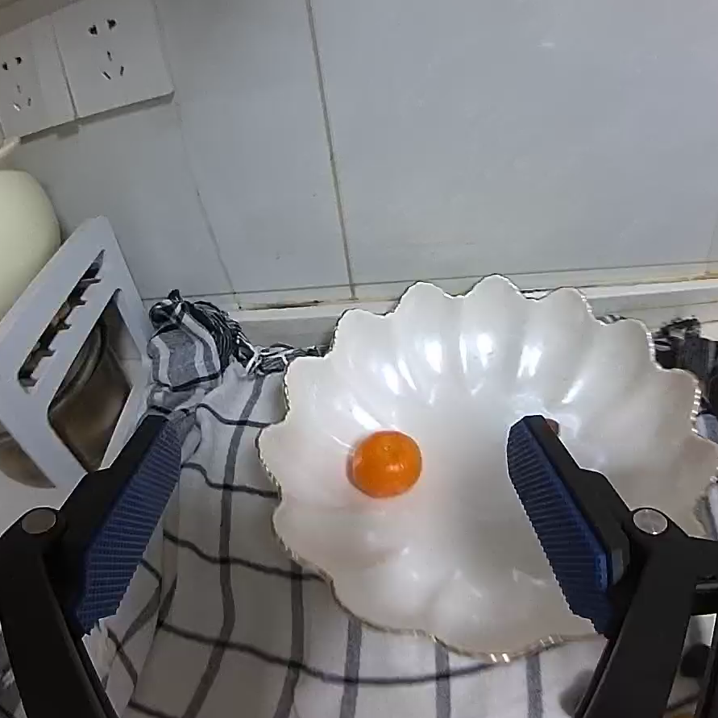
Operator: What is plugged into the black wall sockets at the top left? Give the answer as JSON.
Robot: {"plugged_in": null, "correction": "The wall sockets are white, not black, and no plug can be seen in them."}
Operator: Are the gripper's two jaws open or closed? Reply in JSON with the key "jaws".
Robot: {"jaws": "open"}
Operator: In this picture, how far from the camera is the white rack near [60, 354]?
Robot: About 29.1cm
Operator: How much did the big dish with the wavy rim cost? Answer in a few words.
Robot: Can't tell from the photo.
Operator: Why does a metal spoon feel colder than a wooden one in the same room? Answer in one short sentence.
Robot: Metal conducts heat away from your hand faster than wood does.
